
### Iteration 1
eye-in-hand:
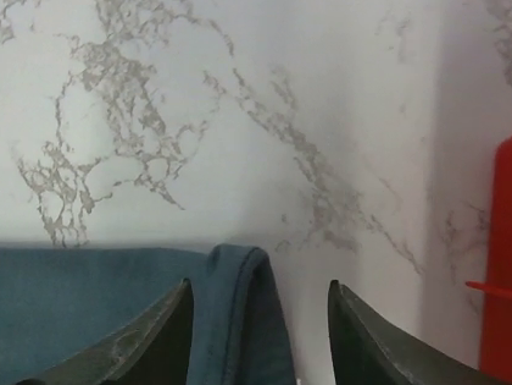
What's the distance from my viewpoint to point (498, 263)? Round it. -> About 18cm.
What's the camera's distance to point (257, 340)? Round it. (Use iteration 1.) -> About 18cm.

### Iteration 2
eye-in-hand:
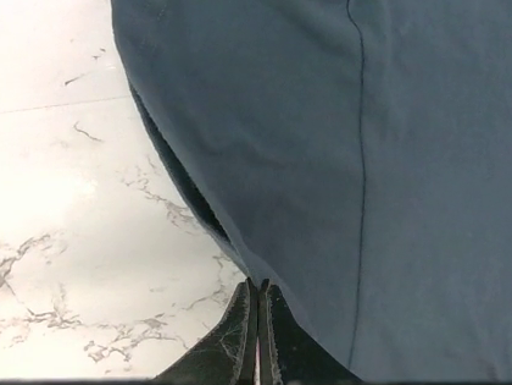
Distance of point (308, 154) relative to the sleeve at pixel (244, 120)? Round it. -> About 4cm.

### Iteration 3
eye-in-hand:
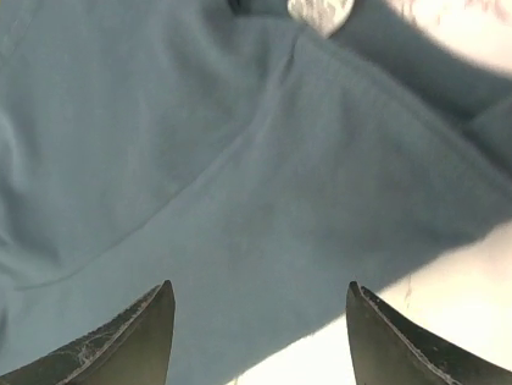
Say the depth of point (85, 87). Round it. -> About 26cm.
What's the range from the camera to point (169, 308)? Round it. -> About 14cm.
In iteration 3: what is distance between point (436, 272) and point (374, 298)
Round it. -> About 8cm.
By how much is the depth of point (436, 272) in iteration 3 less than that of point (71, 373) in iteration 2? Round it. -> 4cm.
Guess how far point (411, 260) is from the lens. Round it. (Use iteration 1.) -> About 19cm.
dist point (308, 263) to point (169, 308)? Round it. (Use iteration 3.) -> About 8cm.
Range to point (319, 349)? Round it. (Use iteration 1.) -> About 19cm.
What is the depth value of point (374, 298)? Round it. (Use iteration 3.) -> About 13cm.
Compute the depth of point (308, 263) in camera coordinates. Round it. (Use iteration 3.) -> About 21cm.
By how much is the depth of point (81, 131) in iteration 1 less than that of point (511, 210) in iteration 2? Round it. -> 9cm.
